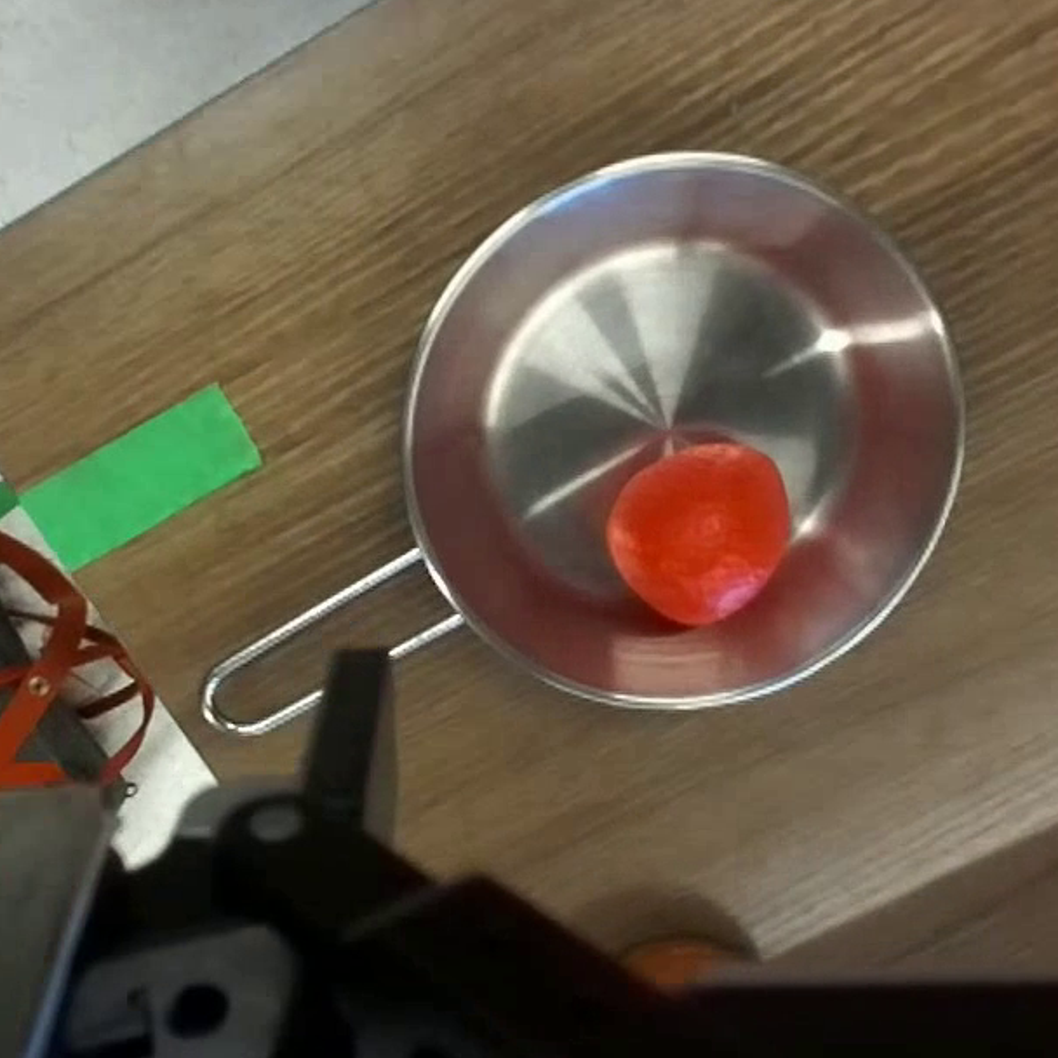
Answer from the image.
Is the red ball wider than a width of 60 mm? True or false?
false

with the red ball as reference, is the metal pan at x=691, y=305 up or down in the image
up

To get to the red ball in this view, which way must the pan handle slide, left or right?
right

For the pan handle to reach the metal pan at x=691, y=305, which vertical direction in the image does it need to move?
up

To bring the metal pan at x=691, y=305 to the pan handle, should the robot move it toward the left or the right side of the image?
left

